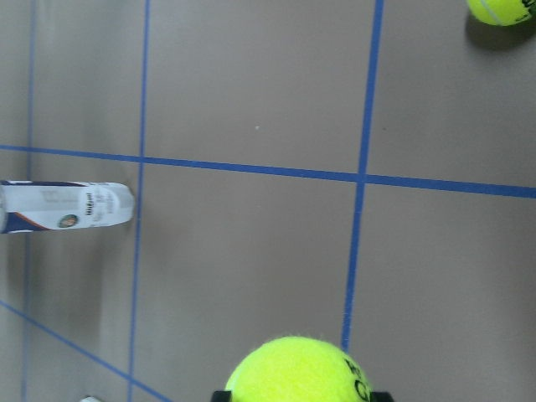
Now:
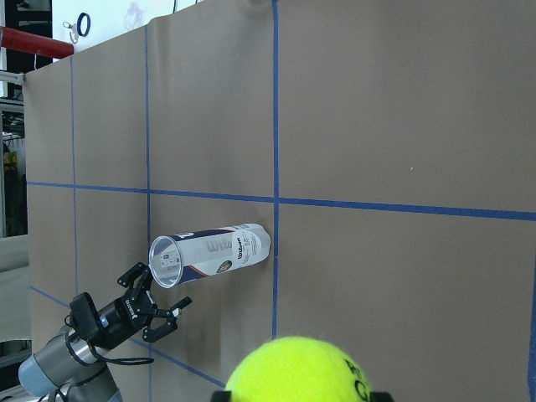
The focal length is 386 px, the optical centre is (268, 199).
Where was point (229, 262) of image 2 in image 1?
[74, 217]
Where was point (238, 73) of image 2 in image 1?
[114, 24]
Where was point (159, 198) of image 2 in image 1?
[39, 157]
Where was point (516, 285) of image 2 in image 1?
[336, 246]
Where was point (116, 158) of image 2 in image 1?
[2, 114]
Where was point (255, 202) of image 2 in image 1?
[123, 161]
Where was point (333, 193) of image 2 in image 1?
[190, 152]
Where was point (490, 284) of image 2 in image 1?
[315, 245]
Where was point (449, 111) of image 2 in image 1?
[291, 69]
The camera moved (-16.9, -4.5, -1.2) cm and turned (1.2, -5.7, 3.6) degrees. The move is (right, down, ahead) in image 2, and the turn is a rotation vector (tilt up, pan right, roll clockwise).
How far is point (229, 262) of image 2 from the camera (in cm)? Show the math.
Match in image 1: (74, 217)
Lens distortion: small
Without the rotation = (74, 217) rotated by (-1.2, 5.7, -3.6) degrees = (121, 235)
Parallax in x = 121 - 229 = -108 px
Pixels from centre = 121 - 268 = -147 px
Depth = (focal length · move right - pixels from centre · move ahead) / parallax = (386 · (-16.9) - (-147) · (-1.2)) / (-108) = (-6523.4 - 176.4) / (-108) = -6699.8 / (-108) = 62.0 cm
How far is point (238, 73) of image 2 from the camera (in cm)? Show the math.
Match in image 1: (114, 24)
Lens distortion: small
Without the rotation = (114, 24) rotated by (-1.2, 5.7, -3.6) degrees = (148, 48)
Parallax in x = 148 - 238 = -90 px
Pixels from centre = 148 - 268 = -120 px
Depth = (focal length · move right - pixels from centre · move ahead) / parallax = (386 · (-16.9) - (-120) · (-1.2)) / (-90) = (-6523.4 - 144) / (-90) = -6667.4 / (-90) = 74.1 cm
